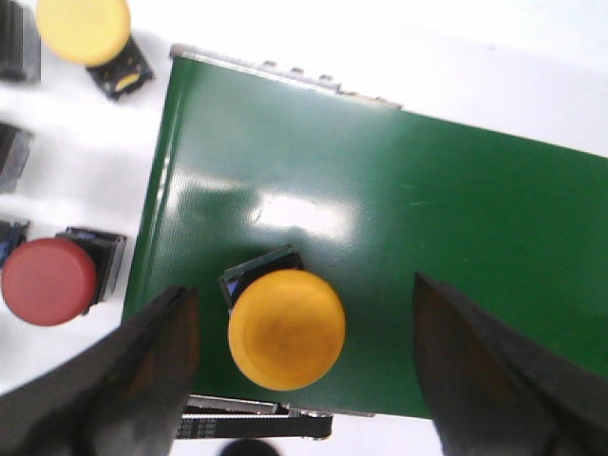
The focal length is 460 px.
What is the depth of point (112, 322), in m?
0.276
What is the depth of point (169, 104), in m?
0.212
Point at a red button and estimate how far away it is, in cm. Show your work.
Location: (49, 277)
Edge pixels: (42, 240), (55, 324)
Size in pixels = √((55 − 42)² + (324 − 240)²) = 85 px
Actual size ≈ 3.7 cm
Distance from the camera = focal length × actual size / size in pixels = 460 × 3.7 / 85 = 20.0 cm
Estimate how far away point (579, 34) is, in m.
0.315
